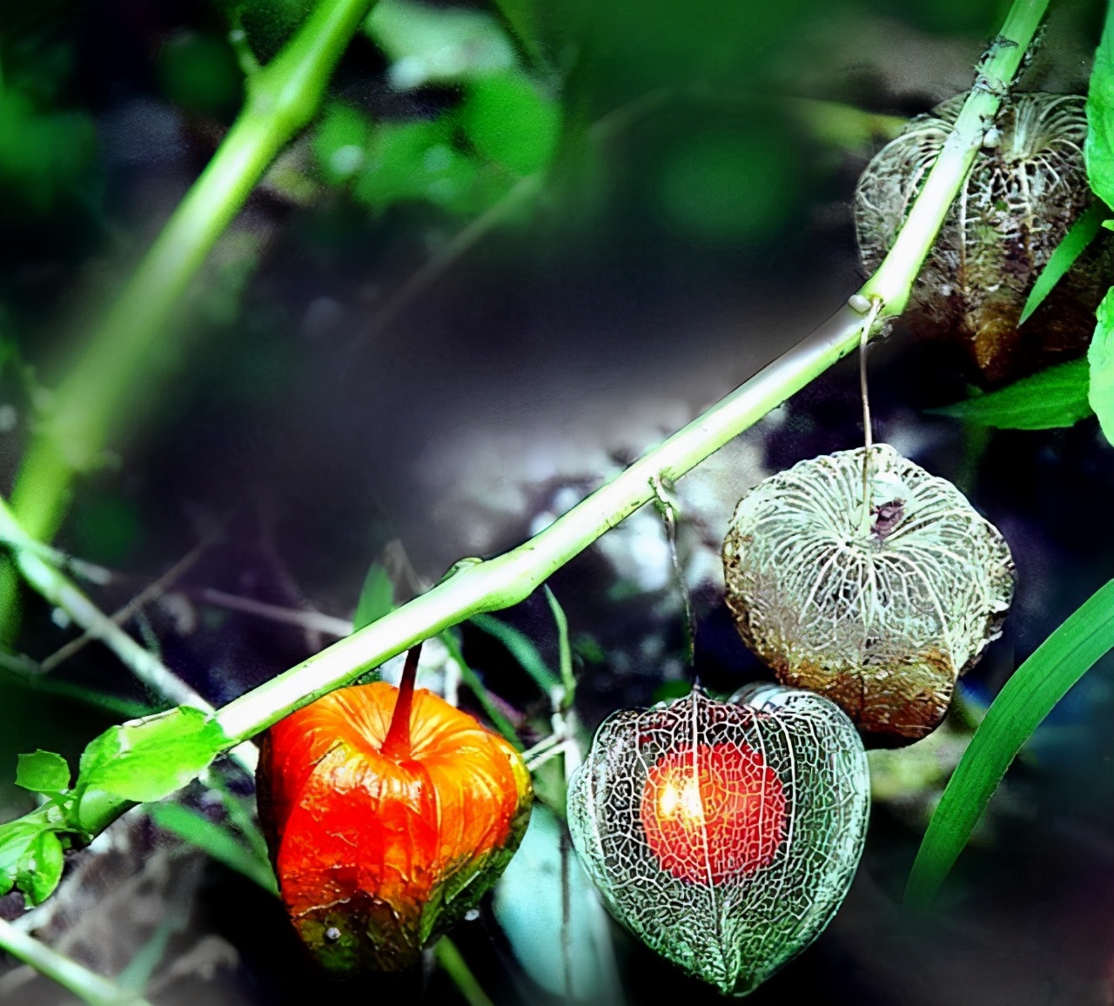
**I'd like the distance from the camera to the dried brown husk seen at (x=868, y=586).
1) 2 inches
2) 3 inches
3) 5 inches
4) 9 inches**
4

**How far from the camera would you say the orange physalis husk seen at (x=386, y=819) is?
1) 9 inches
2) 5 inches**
1

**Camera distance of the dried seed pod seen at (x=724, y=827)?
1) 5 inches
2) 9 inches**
2

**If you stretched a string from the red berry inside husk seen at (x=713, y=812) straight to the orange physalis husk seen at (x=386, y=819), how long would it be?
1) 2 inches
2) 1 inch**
1

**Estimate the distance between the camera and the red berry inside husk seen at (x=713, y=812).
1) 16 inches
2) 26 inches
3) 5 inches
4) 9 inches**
4

